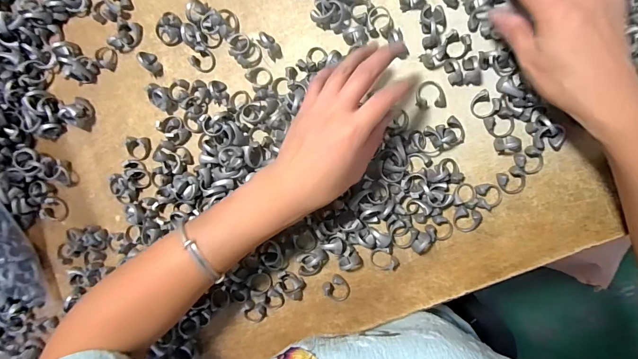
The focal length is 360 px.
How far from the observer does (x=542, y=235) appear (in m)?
0.341

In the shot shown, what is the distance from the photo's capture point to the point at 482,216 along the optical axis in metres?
0.349

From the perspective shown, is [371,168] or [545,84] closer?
[545,84]

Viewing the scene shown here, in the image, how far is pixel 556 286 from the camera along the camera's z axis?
1010 mm

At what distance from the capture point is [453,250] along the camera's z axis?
0.352 metres

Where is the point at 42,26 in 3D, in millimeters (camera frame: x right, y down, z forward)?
(-291, -161, 383)

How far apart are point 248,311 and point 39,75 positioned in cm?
34.1

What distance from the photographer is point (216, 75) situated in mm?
375

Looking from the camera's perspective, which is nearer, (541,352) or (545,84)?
(545,84)

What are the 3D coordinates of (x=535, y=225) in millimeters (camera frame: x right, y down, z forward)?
(202, 43, 341)

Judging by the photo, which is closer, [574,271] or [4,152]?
[4,152]

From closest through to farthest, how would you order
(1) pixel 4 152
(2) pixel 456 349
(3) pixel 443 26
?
1. (2) pixel 456 349
2. (3) pixel 443 26
3. (1) pixel 4 152

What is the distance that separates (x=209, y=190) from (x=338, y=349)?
193mm

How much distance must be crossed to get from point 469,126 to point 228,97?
23.9 centimetres

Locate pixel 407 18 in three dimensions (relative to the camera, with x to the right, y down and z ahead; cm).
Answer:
(8.3, -15.2, 34.5)

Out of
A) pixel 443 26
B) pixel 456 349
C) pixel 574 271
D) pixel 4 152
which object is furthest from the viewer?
pixel 574 271

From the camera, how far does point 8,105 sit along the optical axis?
1.283 ft

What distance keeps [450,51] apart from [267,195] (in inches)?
8.61

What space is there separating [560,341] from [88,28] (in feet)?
4.127

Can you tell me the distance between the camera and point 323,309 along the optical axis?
1.226 feet

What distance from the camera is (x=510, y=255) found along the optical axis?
1.134 feet

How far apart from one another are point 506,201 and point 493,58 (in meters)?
0.132

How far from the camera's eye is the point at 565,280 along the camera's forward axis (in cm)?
100.3
